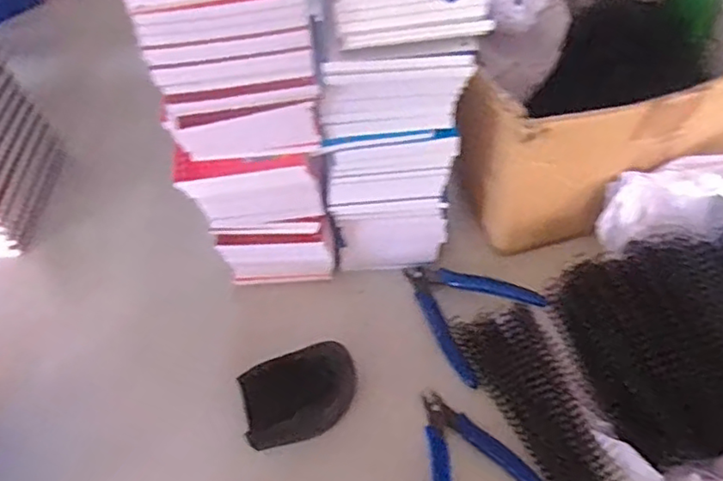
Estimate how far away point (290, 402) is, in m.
0.43
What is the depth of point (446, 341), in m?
0.48
